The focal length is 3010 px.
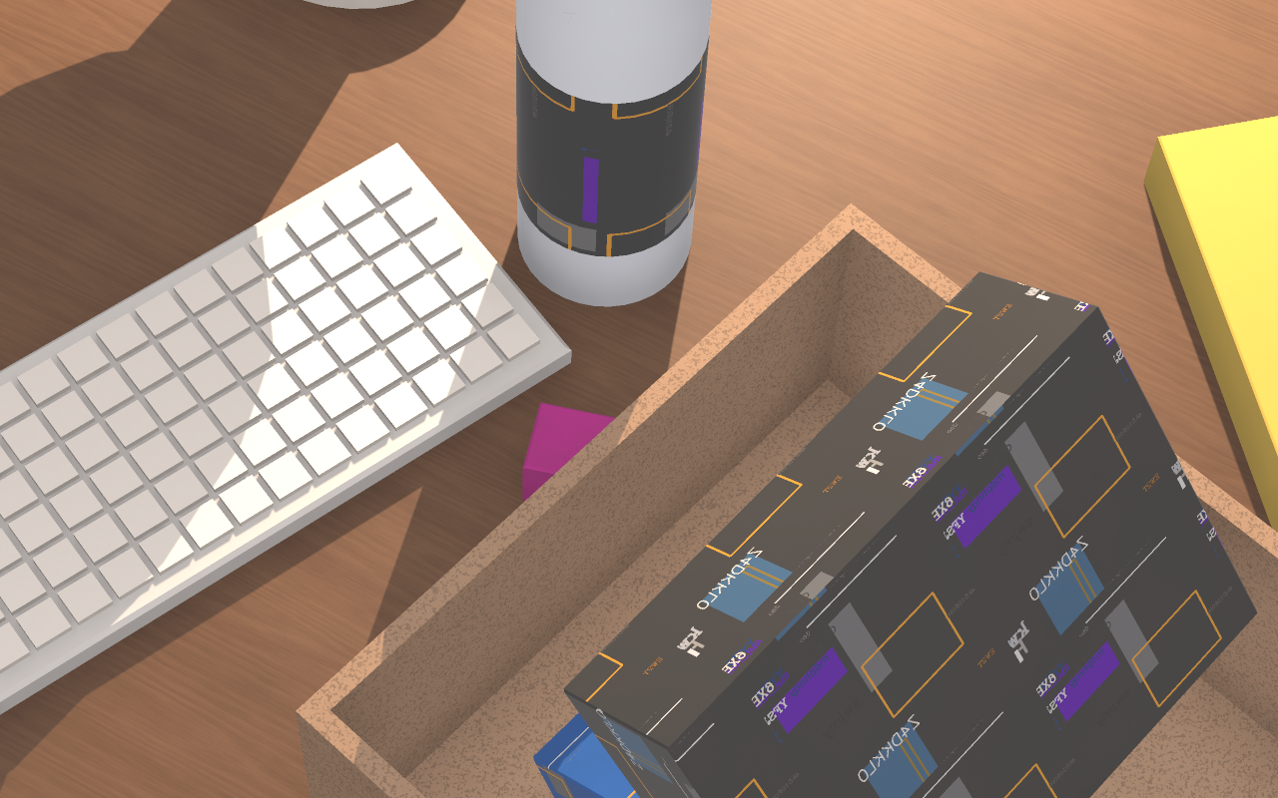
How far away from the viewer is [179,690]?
3.926 feet

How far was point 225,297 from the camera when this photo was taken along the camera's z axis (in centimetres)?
127.1

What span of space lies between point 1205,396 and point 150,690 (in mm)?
458

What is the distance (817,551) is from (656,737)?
84mm

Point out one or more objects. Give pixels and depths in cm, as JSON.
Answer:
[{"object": "box", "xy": [937, 586], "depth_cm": 99.9}]

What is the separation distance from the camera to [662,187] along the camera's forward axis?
48.19 inches

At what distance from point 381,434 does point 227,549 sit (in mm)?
80

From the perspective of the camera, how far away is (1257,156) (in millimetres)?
1298

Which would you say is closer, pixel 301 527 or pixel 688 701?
pixel 688 701

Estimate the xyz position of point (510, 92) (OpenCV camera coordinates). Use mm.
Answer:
(-57, -137, 1346)

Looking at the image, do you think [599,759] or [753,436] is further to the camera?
[753,436]

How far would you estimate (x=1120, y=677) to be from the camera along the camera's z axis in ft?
3.477

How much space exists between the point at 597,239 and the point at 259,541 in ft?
0.612

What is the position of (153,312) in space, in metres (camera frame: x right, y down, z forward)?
(-0.204, -0.036, 1.263)

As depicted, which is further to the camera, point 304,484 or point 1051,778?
point 304,484

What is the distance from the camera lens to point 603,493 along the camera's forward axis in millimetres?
1143

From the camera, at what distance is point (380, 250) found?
50.54 inches

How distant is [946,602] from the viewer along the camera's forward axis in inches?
39.49
